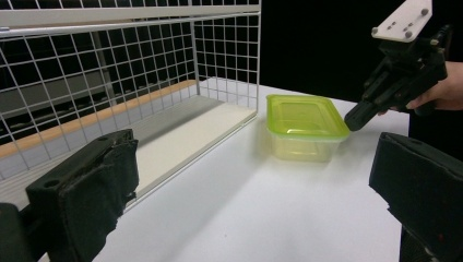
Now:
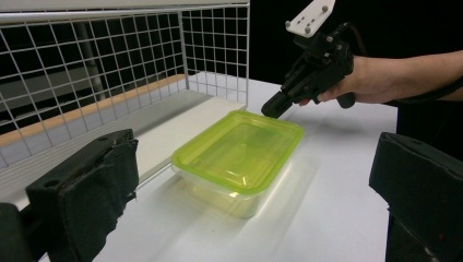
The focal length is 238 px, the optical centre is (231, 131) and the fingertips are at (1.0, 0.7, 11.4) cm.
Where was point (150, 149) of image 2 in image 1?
[162, 154]
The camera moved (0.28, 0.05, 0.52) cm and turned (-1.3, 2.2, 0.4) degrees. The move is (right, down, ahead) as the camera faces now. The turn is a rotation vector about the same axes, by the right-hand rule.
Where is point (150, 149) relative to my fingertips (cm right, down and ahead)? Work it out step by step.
Match in image 1: (162, 154)
Lens distortion: small
With the camera's turn undone = (162, 154) rotated by (1.3, -2.2, -0.4) degrees = (152, 149)
Shift in x = 152 - 150 = 2 px, too small to triangulate
Depth ≈ 33.0 cm
Right of the camera = (x - centre x) · depth / focal length = (150 - 231) · 33.0 / 238 = -11.2 cm
Down from the camera = (y - centre y) · depth / focal length = (149 - 131) · 33.0 / 238 = 2.5 cm
From the fingertips = (right, down, depth) - fingertips = (-11.2, 2.5, 33.0) - (1.0, 0.7, 11.4) = (-12.2, 1.8, 21.6) cm
Between the fingers? no
